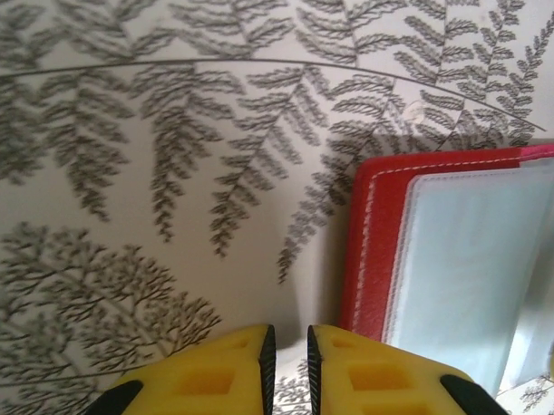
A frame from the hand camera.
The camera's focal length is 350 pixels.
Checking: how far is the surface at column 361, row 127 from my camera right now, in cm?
8.4
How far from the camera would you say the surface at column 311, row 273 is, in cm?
9.2
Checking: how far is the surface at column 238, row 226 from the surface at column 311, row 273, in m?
0.025
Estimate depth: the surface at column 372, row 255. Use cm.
9.0
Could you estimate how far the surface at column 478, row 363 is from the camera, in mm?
131
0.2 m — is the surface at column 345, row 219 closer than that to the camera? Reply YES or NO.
YES
